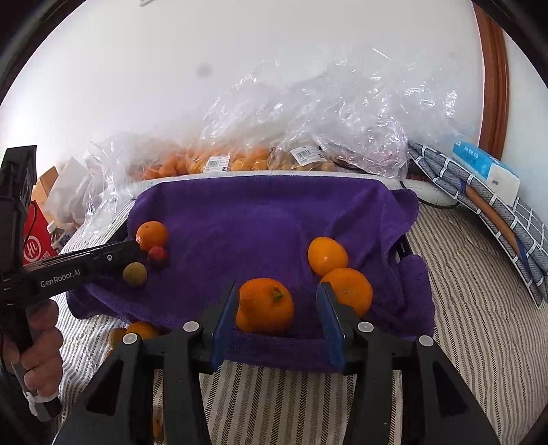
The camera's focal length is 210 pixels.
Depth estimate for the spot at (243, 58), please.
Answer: approximately 30.4 centimeters
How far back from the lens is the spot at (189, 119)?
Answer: approximately 38.6 centimeters
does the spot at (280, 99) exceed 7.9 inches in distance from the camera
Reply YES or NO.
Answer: YES
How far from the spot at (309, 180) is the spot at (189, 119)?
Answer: approximately 32.5 centimeters
